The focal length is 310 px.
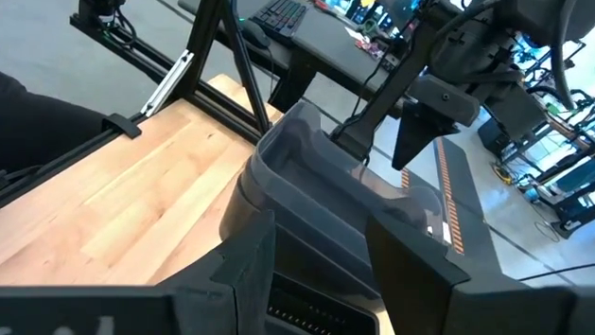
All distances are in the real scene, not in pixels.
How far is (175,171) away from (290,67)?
57.2cm

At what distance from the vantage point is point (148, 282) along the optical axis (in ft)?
1.316

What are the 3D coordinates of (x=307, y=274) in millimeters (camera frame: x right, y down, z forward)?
(10, 98, 282)

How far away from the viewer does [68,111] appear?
0.533 metres

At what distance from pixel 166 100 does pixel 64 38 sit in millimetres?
1481

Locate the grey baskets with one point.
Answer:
(317,194)

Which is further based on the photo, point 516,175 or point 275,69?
point 516,175

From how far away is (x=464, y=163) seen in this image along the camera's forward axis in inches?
163.78

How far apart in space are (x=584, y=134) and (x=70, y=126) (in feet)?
19.278

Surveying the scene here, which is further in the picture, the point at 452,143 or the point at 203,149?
the point at 452,143

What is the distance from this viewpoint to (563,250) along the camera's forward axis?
379.6cm

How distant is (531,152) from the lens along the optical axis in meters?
4.918

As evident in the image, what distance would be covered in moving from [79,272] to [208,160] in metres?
0.283

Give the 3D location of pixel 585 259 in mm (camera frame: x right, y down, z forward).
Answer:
(3659, 1172, 3936)

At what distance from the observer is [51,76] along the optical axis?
143.5 cm

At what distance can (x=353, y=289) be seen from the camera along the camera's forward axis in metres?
0.274

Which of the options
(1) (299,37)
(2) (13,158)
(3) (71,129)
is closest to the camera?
(2) (13,158)

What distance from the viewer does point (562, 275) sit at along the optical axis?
3294mm
